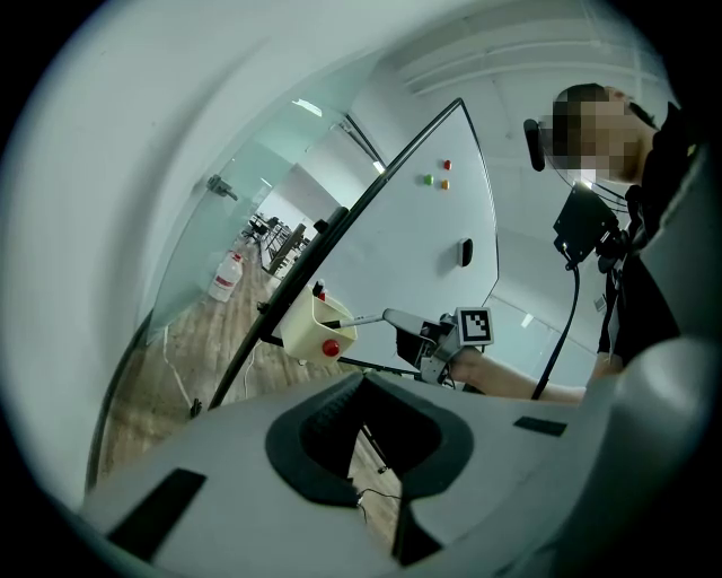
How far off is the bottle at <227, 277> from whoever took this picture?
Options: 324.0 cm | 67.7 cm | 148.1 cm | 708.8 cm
148.1 cm

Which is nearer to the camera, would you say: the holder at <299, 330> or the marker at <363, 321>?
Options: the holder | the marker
the holder

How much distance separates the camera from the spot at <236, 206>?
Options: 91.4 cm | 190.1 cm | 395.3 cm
91.4 cm

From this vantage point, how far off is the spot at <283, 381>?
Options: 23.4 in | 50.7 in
50.7 in

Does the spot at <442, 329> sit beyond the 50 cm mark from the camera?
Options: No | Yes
No

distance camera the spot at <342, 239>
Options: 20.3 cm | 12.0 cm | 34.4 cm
34.4 cm

